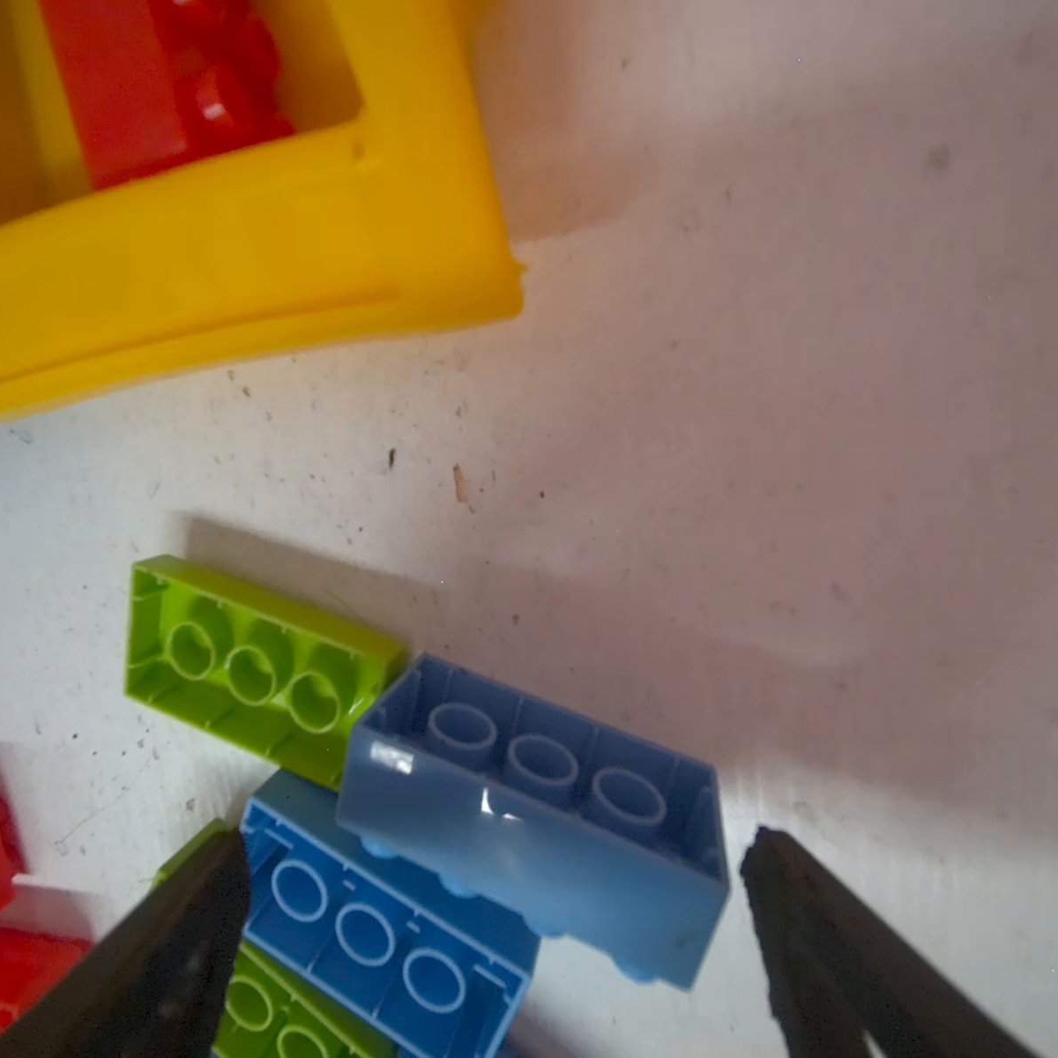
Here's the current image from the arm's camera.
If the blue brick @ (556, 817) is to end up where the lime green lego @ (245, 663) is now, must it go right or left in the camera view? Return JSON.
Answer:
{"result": "left"}
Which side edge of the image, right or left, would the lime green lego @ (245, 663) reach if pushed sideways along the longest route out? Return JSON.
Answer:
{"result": "right"}
